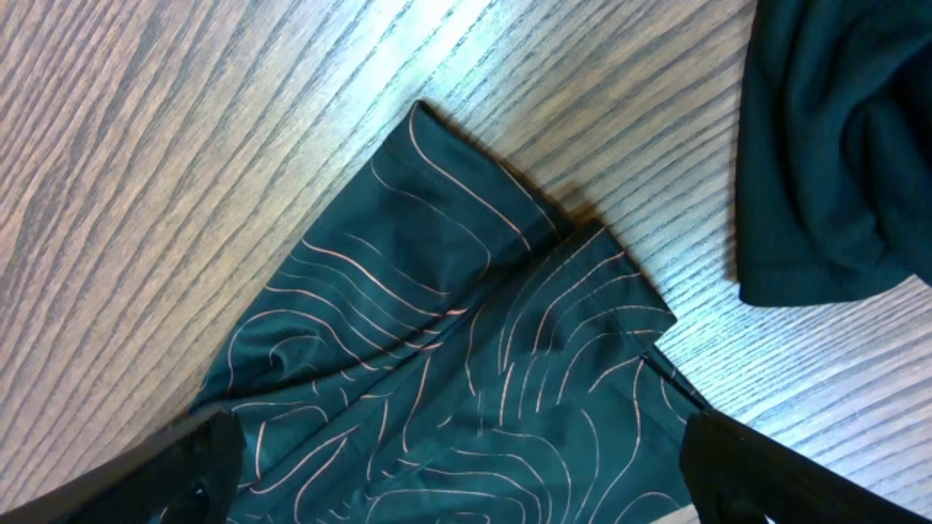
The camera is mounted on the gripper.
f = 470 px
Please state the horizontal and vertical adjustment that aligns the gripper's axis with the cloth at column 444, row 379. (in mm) 8 mm to the left, 56 mm down.
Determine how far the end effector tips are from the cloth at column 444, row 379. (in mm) Roughly 103 mm.
